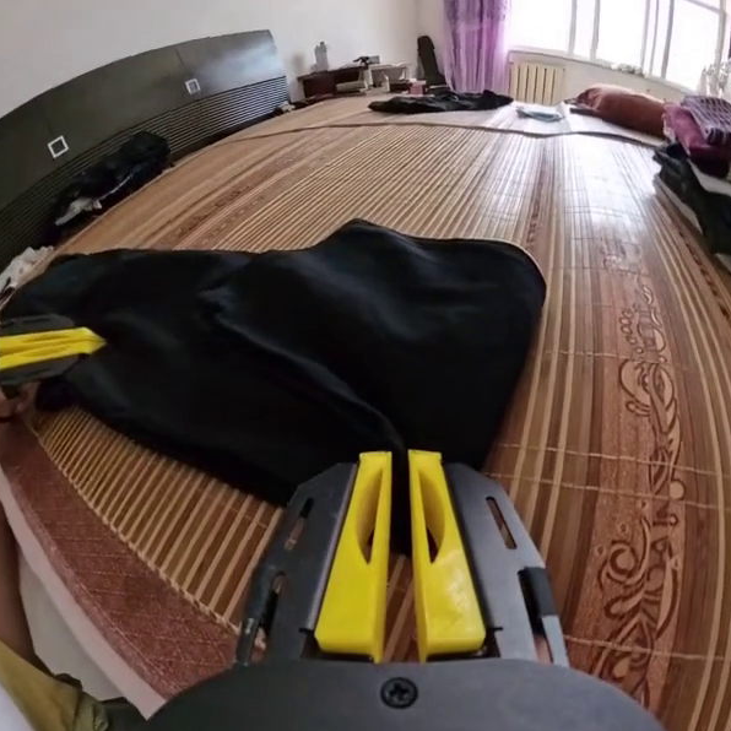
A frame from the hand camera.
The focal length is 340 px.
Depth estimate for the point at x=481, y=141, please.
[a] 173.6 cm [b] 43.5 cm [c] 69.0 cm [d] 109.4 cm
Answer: c
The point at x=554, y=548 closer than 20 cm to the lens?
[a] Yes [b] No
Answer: a
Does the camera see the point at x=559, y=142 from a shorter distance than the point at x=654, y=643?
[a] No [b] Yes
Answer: a
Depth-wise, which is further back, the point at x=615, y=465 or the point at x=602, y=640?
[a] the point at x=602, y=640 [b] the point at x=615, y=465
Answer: b
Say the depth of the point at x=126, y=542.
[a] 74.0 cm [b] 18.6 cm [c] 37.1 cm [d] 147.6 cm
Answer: b
